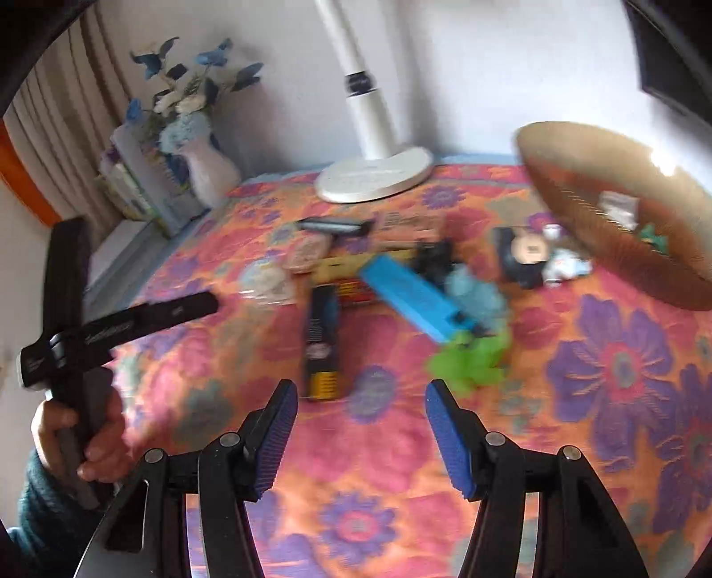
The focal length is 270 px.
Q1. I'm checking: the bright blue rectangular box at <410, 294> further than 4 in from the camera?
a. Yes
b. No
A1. a.

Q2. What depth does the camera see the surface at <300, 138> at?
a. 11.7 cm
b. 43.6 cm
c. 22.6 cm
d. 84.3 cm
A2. b.

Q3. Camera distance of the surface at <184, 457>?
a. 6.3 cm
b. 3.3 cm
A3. a.

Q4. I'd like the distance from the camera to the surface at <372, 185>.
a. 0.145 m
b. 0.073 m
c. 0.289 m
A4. c.

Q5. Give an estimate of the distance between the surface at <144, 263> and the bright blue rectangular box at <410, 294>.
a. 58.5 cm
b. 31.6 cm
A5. a.

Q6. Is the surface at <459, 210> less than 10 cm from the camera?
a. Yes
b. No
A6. b.

